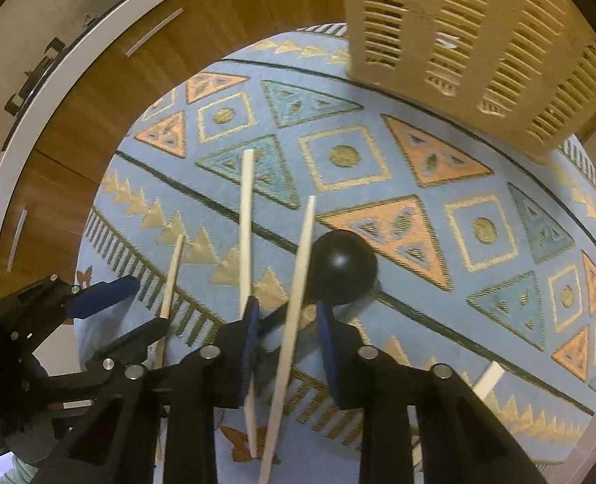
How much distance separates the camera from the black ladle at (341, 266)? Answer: 127mm
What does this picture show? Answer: It shows a black gripper above a blue patterned cloth with pale sticks, a black ladle-like utensil and a tan slotted basket on it.
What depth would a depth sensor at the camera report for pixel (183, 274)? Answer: 156mm
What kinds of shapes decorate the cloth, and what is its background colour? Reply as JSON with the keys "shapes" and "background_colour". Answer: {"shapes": ["triangles", "squares", "circles", "stripes"], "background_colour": "blue"}
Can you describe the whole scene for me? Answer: A robot gripper with black fingers hovers over a surface covered with a blue patterned cloth, where several pale sticks and a black spoon or ladle are lying. A tan plastic basket with slotted sides stands at the top right. Brown wooden cabinet fronts with metal handles are visible in the background on the left.
